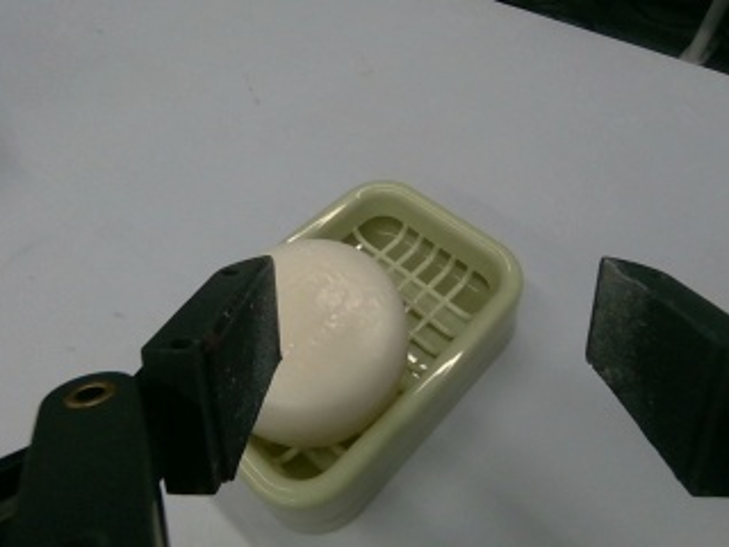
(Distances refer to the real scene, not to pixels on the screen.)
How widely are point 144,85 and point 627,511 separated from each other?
348 millimetres

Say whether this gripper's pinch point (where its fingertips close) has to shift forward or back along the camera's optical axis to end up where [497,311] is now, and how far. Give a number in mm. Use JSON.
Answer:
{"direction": "forward", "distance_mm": 61}

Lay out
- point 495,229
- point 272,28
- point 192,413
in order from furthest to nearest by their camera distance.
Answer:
point 272,28 > point 495,229 > point 192,413

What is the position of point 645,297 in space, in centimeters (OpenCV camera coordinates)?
(4.8, 0.4, 8.1)

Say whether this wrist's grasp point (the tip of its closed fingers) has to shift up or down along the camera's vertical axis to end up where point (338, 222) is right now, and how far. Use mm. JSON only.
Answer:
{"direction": "up", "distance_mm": 28}

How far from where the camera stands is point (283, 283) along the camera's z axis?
0.16 meters

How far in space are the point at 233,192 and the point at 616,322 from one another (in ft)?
0.70

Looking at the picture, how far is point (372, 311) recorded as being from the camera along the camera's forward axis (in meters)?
0.15

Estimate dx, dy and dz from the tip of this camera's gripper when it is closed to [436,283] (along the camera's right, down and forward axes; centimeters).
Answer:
(1.4, -0.2, 8.8)

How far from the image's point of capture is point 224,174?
272 millimetres

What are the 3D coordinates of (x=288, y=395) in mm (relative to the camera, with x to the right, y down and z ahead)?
(-22, 35, 144)

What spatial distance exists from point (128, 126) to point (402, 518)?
26.8cm

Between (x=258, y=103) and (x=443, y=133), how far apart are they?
0.12 metres

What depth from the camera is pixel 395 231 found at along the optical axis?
0.22 metres

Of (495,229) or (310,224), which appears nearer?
(310,224)

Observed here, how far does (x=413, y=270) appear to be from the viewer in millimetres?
206

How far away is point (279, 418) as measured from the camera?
14.5 cm

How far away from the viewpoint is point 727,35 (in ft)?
4.83

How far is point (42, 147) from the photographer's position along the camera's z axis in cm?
29.9

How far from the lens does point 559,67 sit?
304mm

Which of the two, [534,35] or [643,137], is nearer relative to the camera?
[643,137]

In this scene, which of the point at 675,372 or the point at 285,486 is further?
the point at 285,486

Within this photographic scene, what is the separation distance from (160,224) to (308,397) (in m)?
0.15

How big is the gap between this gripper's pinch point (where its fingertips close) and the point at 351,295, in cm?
4.9

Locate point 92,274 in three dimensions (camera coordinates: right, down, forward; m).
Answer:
(-0.128, 0.001, 0.240)

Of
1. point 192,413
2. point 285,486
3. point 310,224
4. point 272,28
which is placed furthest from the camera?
point 272,28

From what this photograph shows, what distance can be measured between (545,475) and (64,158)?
0.974 ft
